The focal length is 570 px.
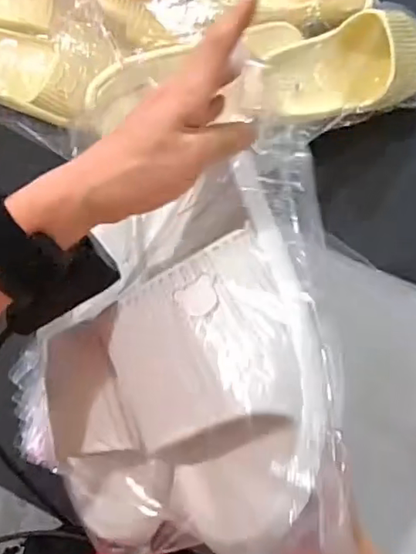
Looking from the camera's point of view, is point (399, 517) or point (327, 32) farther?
point (327, 32)

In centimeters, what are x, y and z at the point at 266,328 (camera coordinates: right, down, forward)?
(2.8, 2.5, 29.0)

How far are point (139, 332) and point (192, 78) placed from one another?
138 millimetres

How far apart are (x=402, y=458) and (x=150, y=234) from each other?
0.324 meters

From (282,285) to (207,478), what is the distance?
0.113 meters

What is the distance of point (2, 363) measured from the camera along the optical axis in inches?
20.54

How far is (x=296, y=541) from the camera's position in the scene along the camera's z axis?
0.390 metres

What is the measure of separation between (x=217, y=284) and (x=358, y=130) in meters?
0.445

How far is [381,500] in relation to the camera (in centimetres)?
54.3

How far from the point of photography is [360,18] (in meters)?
0.595

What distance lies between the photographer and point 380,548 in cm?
53.2

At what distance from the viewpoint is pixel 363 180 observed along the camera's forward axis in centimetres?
68.1

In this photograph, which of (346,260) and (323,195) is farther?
(323,195)

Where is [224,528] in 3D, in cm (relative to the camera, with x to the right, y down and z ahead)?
(0.7, 13.1, 31.4)

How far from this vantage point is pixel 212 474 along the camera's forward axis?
1.050 ft

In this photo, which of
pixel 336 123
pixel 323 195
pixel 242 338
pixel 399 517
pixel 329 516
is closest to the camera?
pixel 242 338

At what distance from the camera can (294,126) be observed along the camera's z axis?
1.891 ft

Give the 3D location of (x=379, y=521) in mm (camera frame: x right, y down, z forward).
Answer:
(147, 213, 538)

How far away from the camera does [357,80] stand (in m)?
0.602

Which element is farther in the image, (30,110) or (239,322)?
(30,110)

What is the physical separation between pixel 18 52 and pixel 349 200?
0.412 meters

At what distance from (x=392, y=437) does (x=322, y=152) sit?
30.9 cm

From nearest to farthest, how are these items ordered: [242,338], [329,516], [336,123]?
[242,338] < [329,516] < [336,123]
